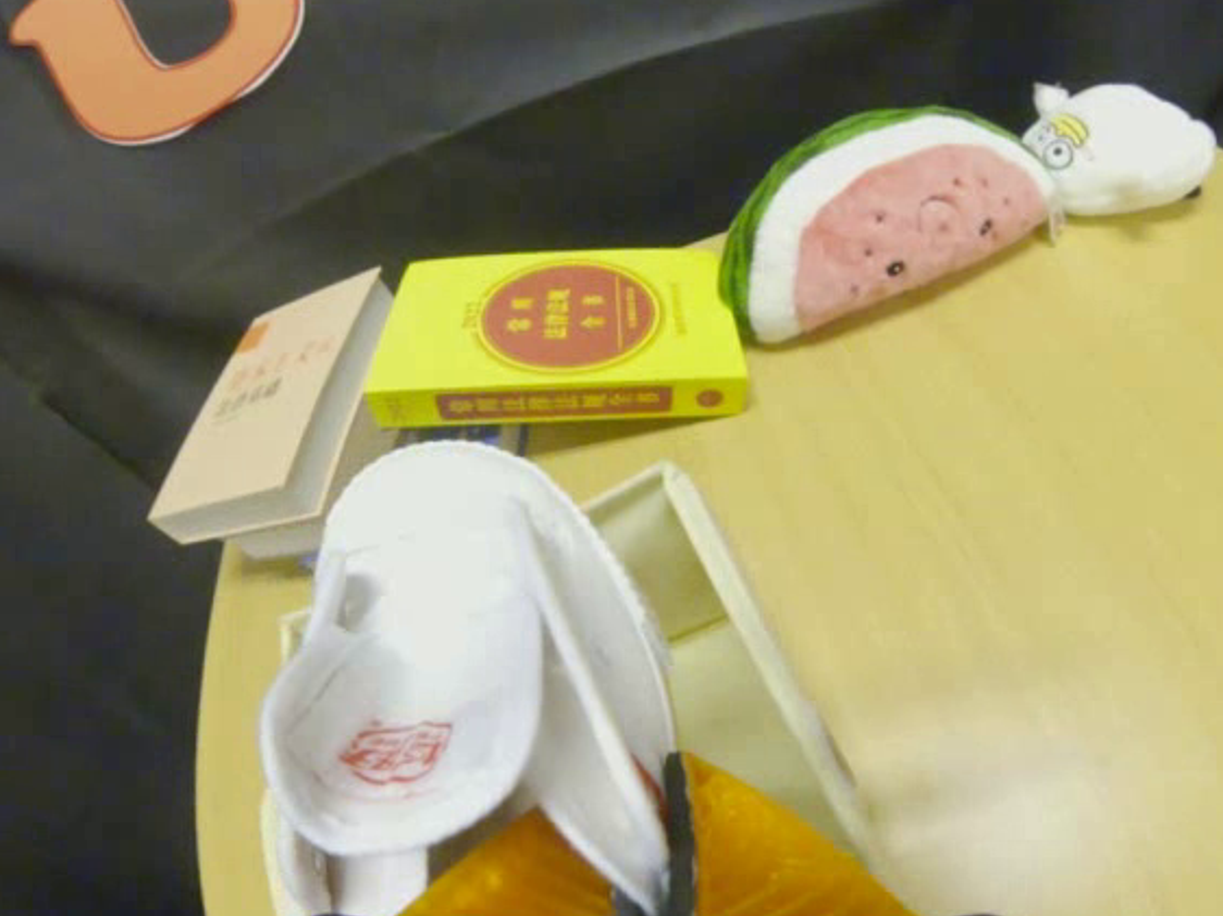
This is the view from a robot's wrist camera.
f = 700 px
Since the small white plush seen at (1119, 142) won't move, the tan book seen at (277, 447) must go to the right in the image to meet it.
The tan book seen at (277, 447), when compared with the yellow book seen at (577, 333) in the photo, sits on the left.
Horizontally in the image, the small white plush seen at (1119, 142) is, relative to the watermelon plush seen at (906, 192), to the right.
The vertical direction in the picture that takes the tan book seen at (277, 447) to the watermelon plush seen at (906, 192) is up.
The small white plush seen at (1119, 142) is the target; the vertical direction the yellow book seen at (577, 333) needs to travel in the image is up.
